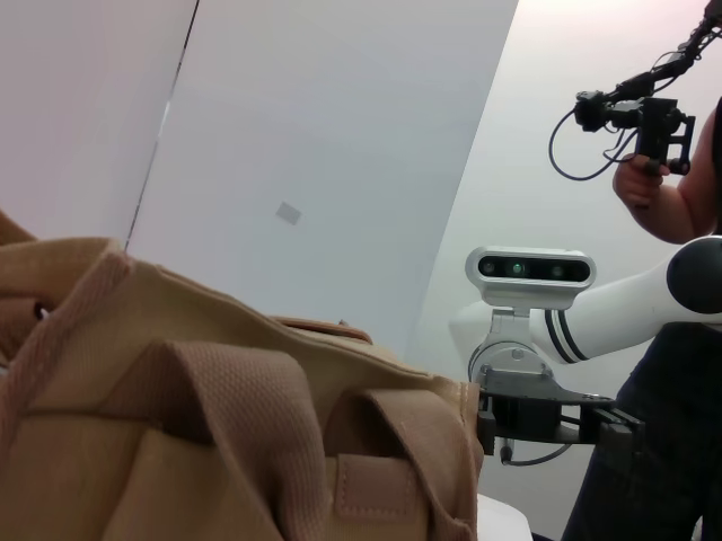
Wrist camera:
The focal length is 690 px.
The distance from the camera to point (61, 161) is 65cm.
Looking through the camera, point (510, 73) is about 108cm away.
The estimated depth of point (155, 187) from the camera is 78cm.
Looking through the camera, point (243, 34) is about 76cm away.
The estimated distance from point (293, 43) to point (155, 187) is 22cm.
In camera coordinates, point (192, 183) has a depth of 78cm.
Out of point (293, 43) and point (545, 209), the one further from the camera is point (545, 209).
The 3D distance between point (243, 34) and point (61, 161) comes to 25cm.
